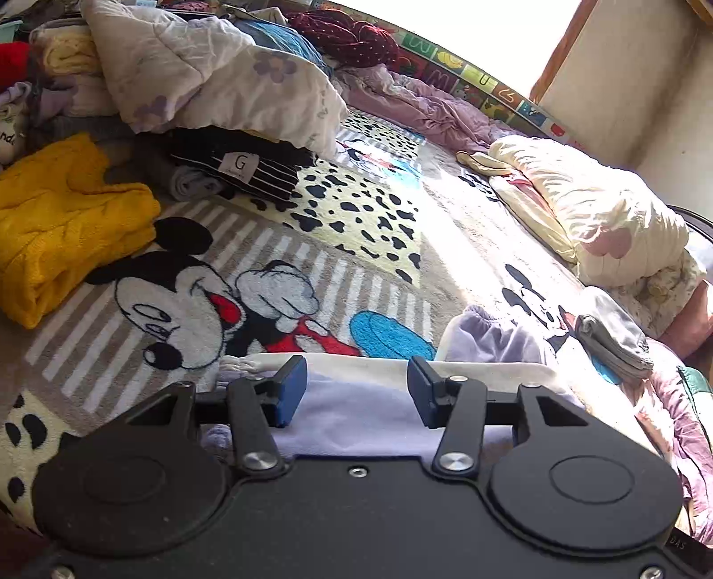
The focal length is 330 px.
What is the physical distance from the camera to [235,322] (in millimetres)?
270

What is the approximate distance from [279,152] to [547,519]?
44.4 cm

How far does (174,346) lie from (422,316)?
270 millimetres

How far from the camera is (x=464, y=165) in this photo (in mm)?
1147

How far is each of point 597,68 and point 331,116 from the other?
1.79 m

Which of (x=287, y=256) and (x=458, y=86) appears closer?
(x=287, y=256)

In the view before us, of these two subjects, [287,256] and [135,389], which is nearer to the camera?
[135,389]

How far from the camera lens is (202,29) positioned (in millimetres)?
267

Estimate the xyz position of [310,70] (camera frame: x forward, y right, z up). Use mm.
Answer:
(330, -56, 256)

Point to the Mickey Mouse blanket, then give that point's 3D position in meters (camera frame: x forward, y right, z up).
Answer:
(250,285), at (0.306, -0.103, 0.001)

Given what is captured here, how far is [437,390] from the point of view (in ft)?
0.33

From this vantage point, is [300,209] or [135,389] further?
[300,209]

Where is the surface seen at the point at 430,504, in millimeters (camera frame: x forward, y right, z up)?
(49, 13, -39)

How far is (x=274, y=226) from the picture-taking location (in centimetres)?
38.9

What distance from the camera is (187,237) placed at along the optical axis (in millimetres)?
313

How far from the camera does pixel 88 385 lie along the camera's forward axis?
170mm

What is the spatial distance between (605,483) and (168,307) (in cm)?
29.3

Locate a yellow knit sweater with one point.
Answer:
(63, 223)

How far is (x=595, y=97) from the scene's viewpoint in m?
1.24
